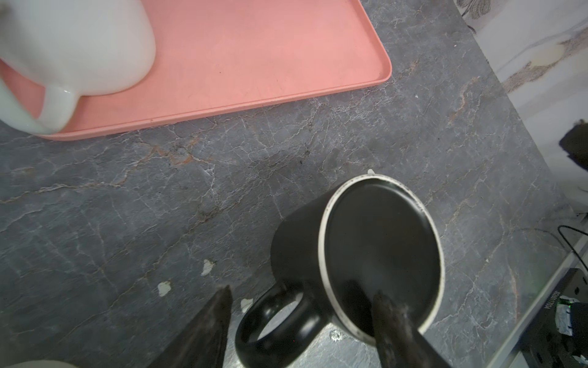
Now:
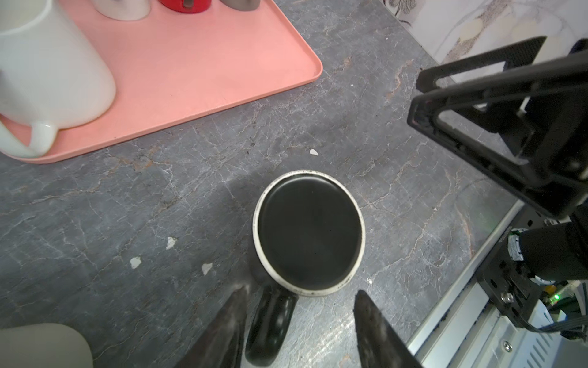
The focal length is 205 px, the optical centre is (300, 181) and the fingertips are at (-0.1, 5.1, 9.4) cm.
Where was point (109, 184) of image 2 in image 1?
[138, 179]
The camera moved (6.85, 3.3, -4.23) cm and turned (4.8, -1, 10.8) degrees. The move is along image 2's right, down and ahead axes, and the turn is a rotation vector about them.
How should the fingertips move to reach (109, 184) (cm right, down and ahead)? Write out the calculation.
In image 1: (138, 179)
Lens distortion: small
Without the rotation = (138, 179) rotated by (-4.8, 1, -10.8) degrees = (146, 226)
Shift in y = 226 - 184 = 42 px
Pixels from centre = 226 - 181 = 45 px
Depth = (focal length × move down - pixels from centre × move ahead) / shift = (205 × 3.3 - 45 × (-4.23)) / 42 = (676.5 - (-190.35)) / 42 = 866.85 / 42 = 20.6 cm
Right of the camera = (x - centre x) × depth / focal length = (109 - 300) × 20.6 / 205 = -19.2 cm
Down from the camera = (y - centre y) × depth / focal length = (184 - 181) × 20.6 / 205 = 0.3 cm
From the fingertips = (right, down, depth) - fingertips = (-19.2, 0.3, 20.6) - (-0.1, 5.1, 9.4) = (-19.1, -4.8, 11.2) cm
Between the fingers? no
